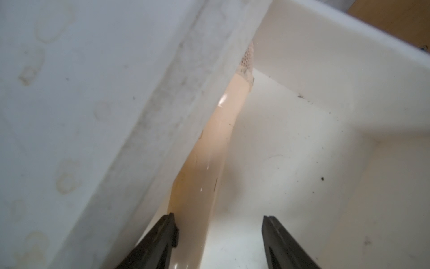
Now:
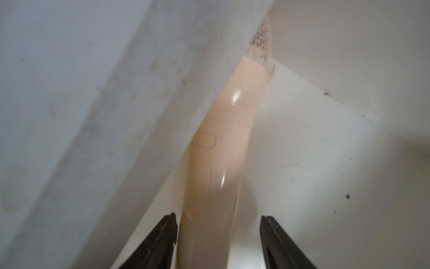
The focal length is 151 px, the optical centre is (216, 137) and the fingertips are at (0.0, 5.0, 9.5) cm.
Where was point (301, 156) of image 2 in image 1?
[283, 148]
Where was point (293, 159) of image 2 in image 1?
[276, 151]
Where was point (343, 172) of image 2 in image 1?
[317, 159]
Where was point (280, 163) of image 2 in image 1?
[267, 155]
